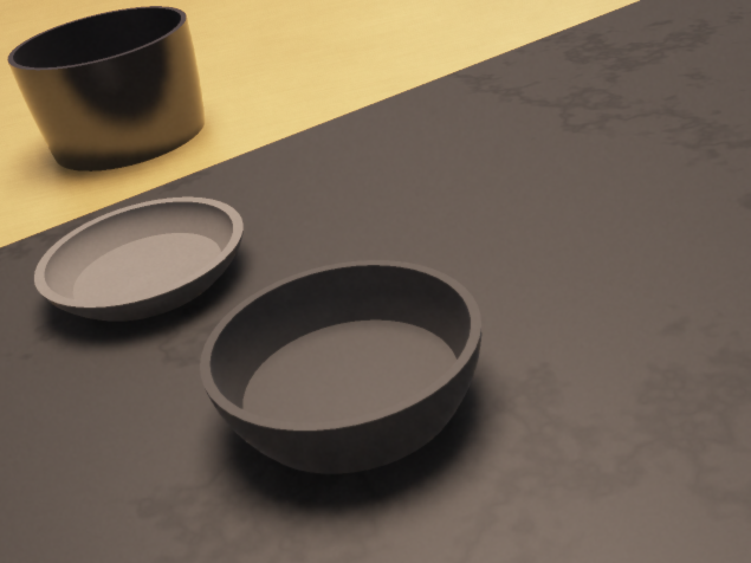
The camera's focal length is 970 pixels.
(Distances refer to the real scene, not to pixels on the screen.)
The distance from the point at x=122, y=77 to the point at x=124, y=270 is 3.2 in.
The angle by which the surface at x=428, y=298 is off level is 74°.
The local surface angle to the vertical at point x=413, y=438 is 25°.
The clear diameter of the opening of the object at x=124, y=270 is 2.0 in.
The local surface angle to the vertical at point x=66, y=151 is 8°.
